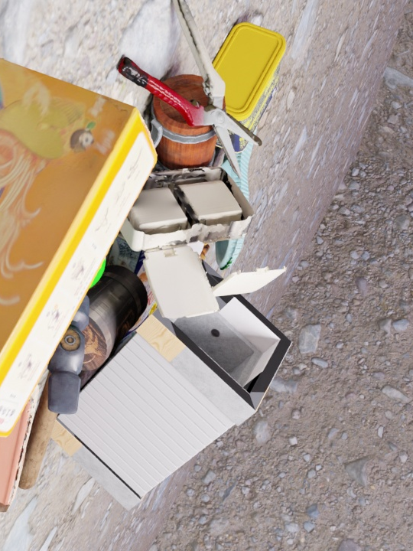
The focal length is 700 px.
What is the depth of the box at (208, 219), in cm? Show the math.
Edges: (148, 176), (218, 308)
Physical size ≈ 16.1 cm
Size in pixels = sqrt((218 - 148)^2 + (308 - 176)^2) = 149 px
Distance = focal length * physical size / size in pixels = 700 * 16.1 / 149 = 75.6 cm
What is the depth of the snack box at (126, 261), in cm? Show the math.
Edges: (118, 235), (136, 330)
Physical size ≈ 12.7 cm
Size in pixels = sqrt((136 - 118)^2 + (330 - 235)^2) = 97 px
Distance = focal length * physical size / size in pixels = 700 * 12.7 / 97 = 91.6 cm
